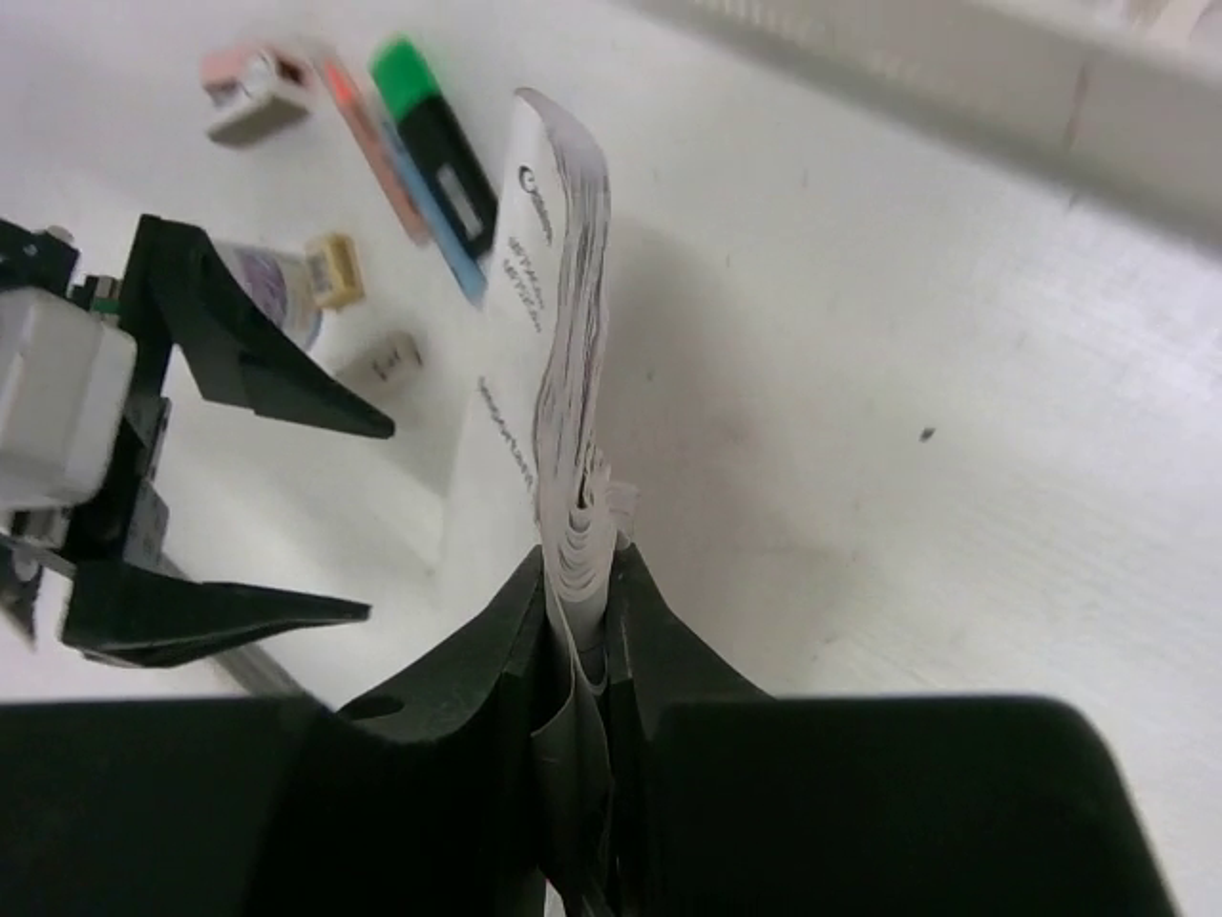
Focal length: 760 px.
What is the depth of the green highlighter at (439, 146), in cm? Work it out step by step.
Real span ≈ 2.6 cm
Edge pixels: (414, 160), (463, 134)
Apparent span = √((463 - 414)² + (160 - 134)²) = 55 px
Distance from the camera = focal length · real span / apparent span = 760 · 2.6 / 55 = 35.9 cm
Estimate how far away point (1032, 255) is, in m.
0.250
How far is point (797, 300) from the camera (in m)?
0.286
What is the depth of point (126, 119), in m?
0.457
